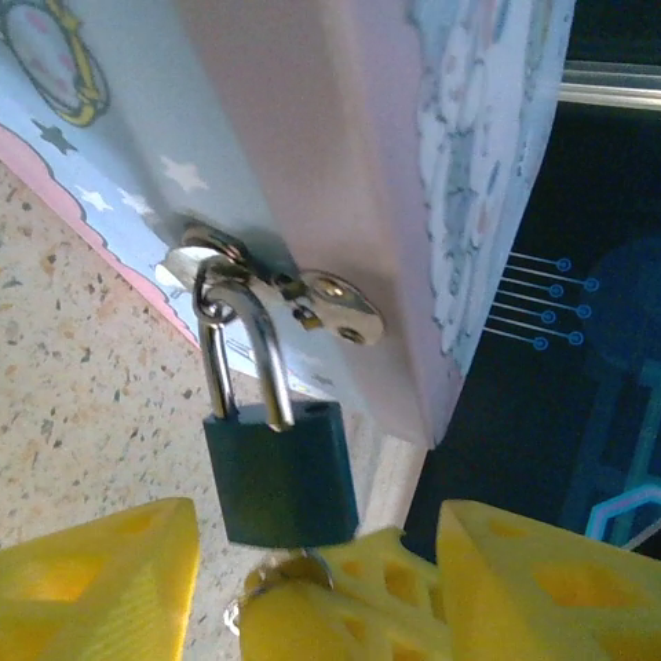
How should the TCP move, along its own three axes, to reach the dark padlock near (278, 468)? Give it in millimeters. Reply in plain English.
About 7 mm left, 10 mm up and 3 mm forward.
